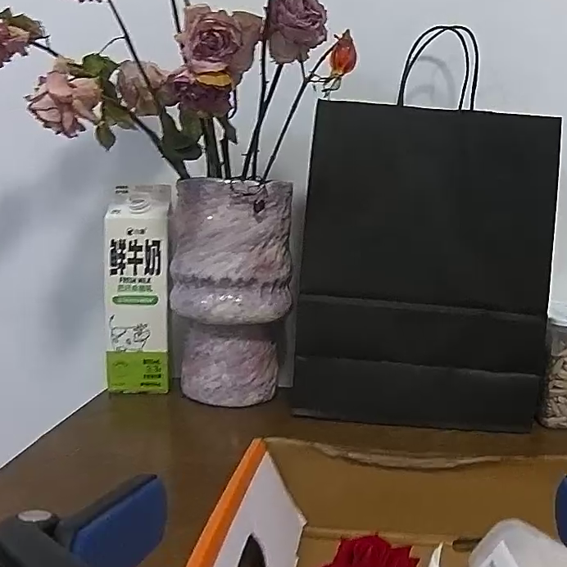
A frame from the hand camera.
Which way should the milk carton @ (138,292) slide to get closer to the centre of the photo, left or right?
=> Right.
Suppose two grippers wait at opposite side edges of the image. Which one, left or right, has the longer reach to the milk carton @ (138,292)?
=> Right.
